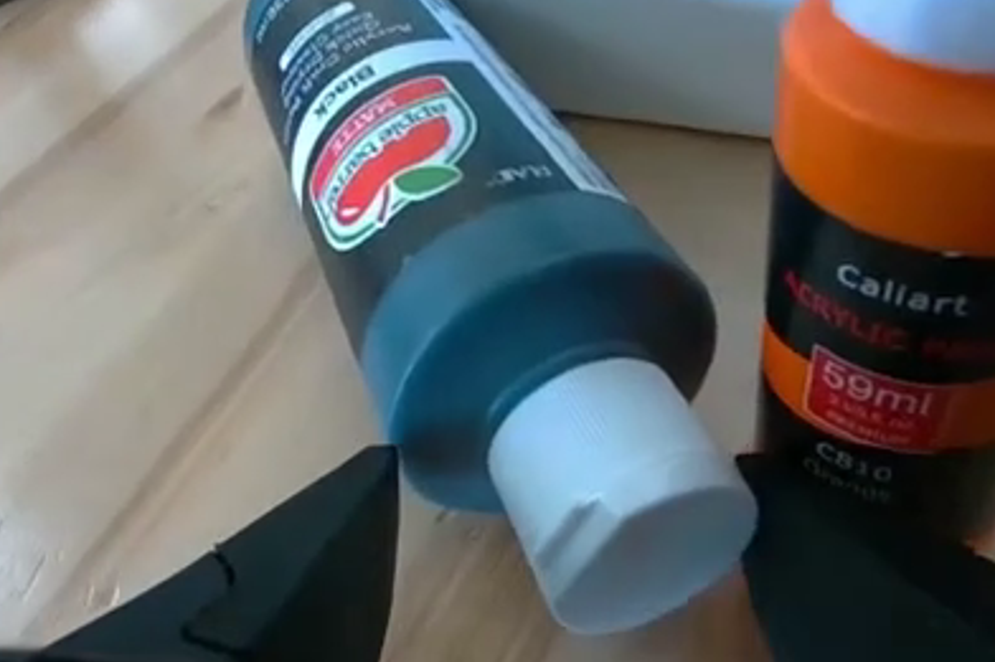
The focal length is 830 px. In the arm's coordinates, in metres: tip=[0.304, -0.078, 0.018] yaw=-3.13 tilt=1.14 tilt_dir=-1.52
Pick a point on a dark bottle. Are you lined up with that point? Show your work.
Dark bottle: pixel (435, 206)
Going straight down, the gripper lands at: (568, 483)
Gap right in the picture ~ -0.015 m
Gap up in the picture ~ 0.023 m
Picture right, in the arm's axes = (cos(yaw), sin(yaw)) = (cos(-3.13), sin(-3.13)) = (-1.000, -0.012)
Picture up, in the arm's axes = (-sin(yaw), cos(yaw)) = (0.012, -1.000)
Move = gap right * picture right + gap up * picture up = -0.015 * (-1.000, -0.012) + 0.023 * (0.012, -1.000) = (0.015, -0.023) m
Goal = tip + move = (0.304, -0.078) + (0.015, -0.023) = (0.319, -0.101) m
Length of the move = sqrt(0.015**2 + (-0.023)**2) = 0.027 m
Lined up (within 0.02 m)? 0.027 >= 0.02, so no
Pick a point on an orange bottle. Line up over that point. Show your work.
Orange bottle: pixel (968, 257)
Going straight down, the gripper lands at: (568, 483)
Gap right in the picture ~ 0.033 m
Gap up in the picture ~ -0.011 m (measured in the arm's xy plane; from this camera angle, the point appears above the landing spot)
Picture right, in the arm's axes = (cos(yaw), sin(yaw)) = (cos(-3.13), sin(-3.13)) = (-1.000, -0.012)
Picture up, in the arm's axes = (-sin(yaw), cos(yaw)) = (0.012, -1.000)
Move = gap right * picture right + gap up * picture up = 0.033 * (-1.000, -0.012) + (-0.011) * (0.012, -1.000) = (-0.033, 0.011) m
Goal = tip + move = (0.304, -0.078) + (-0.033, 0.011) = (0.271, -0.067) m
Length of the move = sqrt((-0.033)**2 + 0.011**2) = 0.035 m
Lined up before moving (within 0.02 m)? 0.035 >= 0.02, so no
